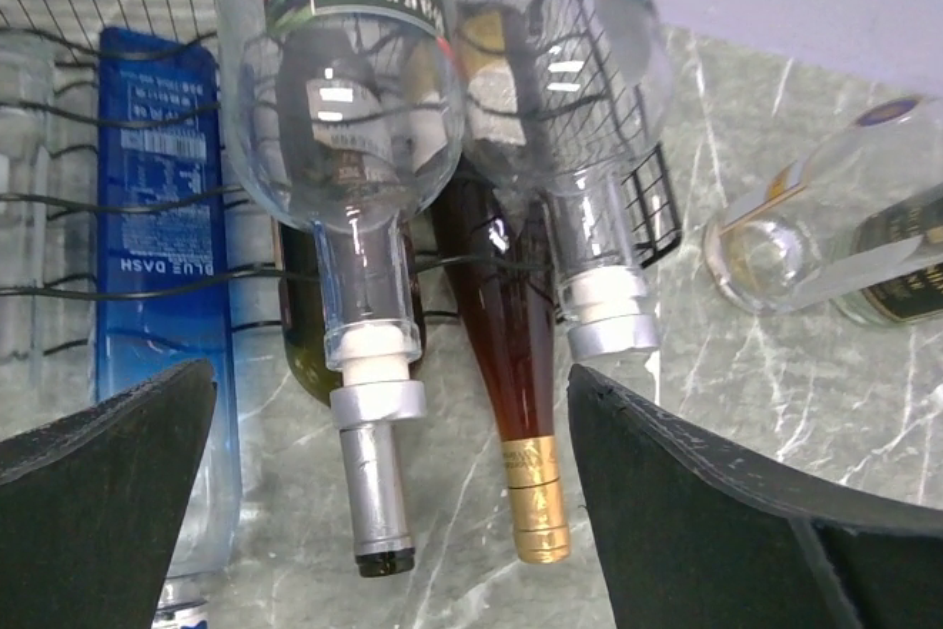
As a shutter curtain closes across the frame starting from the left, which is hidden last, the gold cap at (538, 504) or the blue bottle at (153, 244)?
the gold cap

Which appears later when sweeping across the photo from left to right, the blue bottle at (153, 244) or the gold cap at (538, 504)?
the gold cap

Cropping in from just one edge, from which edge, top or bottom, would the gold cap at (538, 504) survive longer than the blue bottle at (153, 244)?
top

